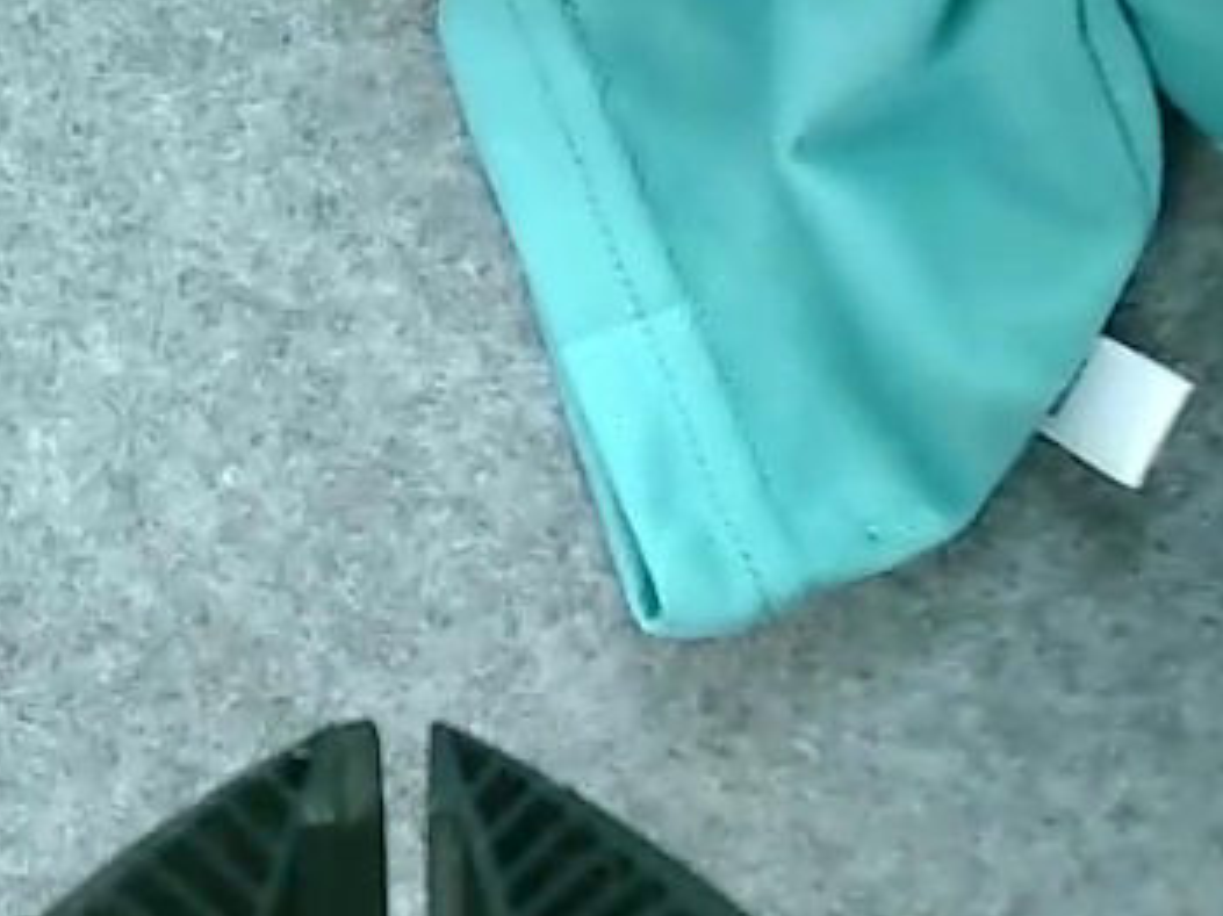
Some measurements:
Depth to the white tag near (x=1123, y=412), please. 180 mm.
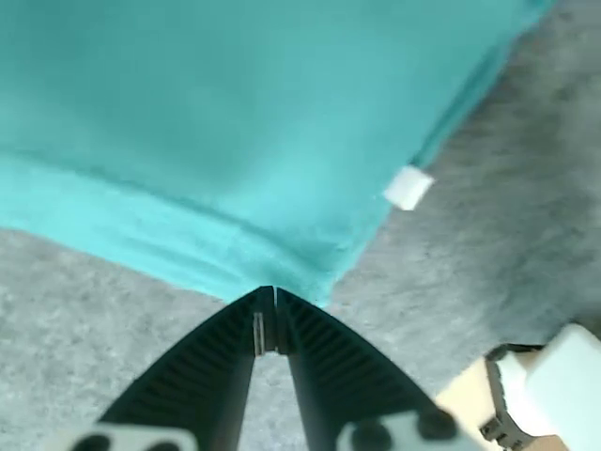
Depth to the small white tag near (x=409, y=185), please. 165 mm.
